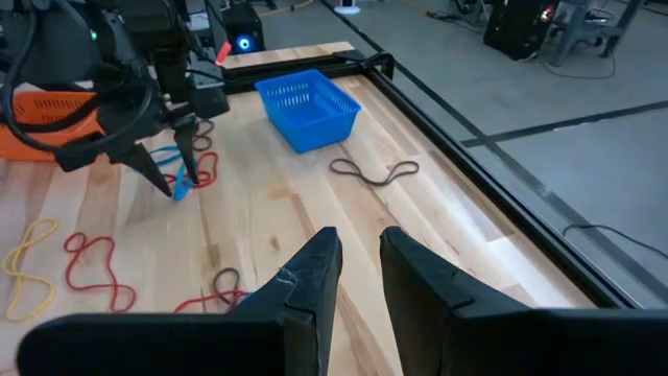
farther of the spot at (658, 262) and the spot at (647, 38)	The spot at (647, 38).
viewer distance to the spot at (94, 240)	0.38 m.
true distance the spot at (94, 240) to the spot at (292, 32)	3.23 m.
the spot at (651, 48) vs the spot at (128, 139) farther	The spot at (651, 48).
depth at the spot at (139, 108)	0.33 m.
